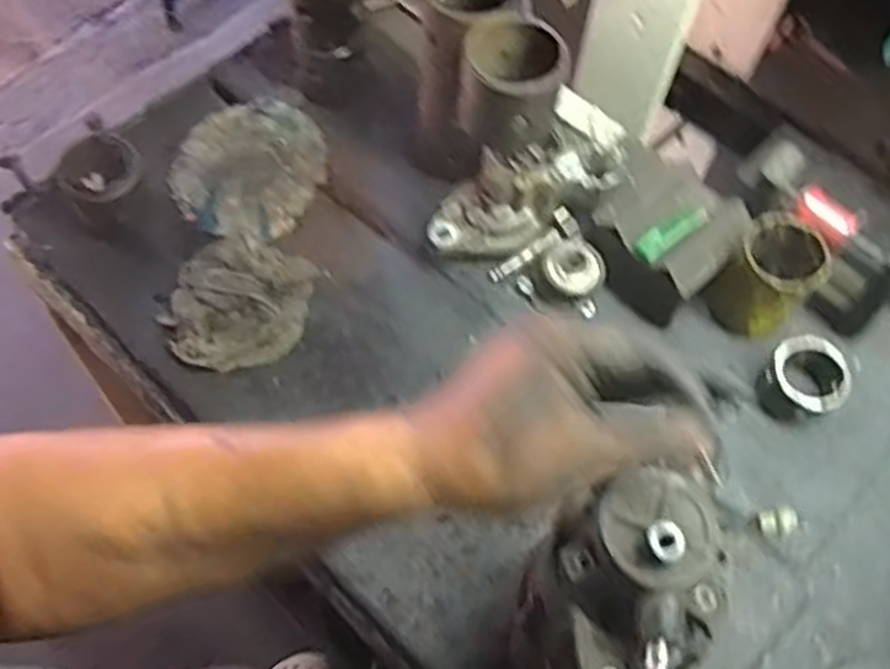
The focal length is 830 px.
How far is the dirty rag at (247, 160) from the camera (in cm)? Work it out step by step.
Edge pixels: (168, 170), (327, 170)
Real span ≈ 18.0 cm
Span in the image = 327 - 168 = 159 px
Distance from the camera = focal length × real span / span in the image = 830 × 18.0 / 159 = 94.0 cm
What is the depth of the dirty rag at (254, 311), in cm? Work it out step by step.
Edge pixels: (169, 296), (311, 296)
Real span ≈ 14.6 cm
Span in the image = 311 - 169 = 142 px
Distance from the camera = focal length × real span / span in the image = 830 × 14.6 / 142 = 85.3 cm
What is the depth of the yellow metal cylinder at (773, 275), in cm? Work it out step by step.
Edge pixels: (805, 225), (727, 331)
Real span ≈ 12.9 cm
Span in the image = √((805 - 727)² + (331 - 225)²) = 132 px
Distance from the camera = focal length × real span / span in the image = 830 × 12.9 / 132 = 81.1 cm
